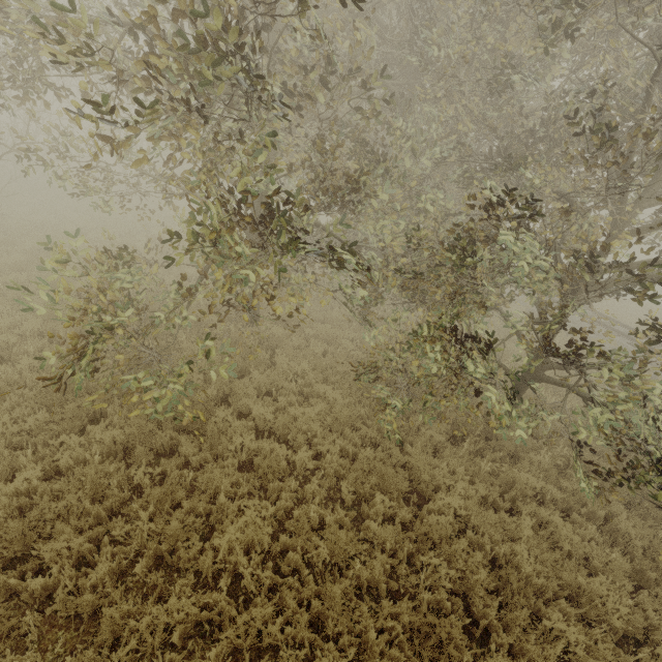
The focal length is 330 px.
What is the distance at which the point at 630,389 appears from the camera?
4.47m

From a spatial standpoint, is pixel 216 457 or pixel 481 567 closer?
pixel 481 567

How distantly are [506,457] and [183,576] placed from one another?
681cm

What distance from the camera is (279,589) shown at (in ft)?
14.8

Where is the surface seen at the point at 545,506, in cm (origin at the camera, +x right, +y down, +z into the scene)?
(433, 354, 668)

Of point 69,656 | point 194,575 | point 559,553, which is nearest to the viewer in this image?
point 69,656

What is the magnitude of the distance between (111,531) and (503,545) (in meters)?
6.16

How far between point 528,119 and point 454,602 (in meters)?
9.08

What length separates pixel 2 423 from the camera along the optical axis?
570 centimetres

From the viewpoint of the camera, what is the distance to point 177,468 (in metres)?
5.91

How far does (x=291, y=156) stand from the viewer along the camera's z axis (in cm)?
1102

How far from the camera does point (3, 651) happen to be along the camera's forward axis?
3639mm

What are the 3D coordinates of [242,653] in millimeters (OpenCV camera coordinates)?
(-1079, 3932, 4039)

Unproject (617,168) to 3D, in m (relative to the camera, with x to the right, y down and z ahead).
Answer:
(3.29, -1.87, 3.81)

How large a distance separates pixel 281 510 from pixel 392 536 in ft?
6.15

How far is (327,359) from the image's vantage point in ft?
31.1

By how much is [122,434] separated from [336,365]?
510 cm

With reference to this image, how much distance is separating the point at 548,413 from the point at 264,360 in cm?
639

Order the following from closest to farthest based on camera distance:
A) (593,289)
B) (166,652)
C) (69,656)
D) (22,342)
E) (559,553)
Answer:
1. (69,656)
2. (166,652)
3. (559,553)
4. (593,289)
5. (22,342)

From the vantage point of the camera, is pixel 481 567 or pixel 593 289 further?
pixel 593 289

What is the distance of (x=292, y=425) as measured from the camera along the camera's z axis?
22.7ft

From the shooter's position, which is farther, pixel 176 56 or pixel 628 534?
pixel 628 534

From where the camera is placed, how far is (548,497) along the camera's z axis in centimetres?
666
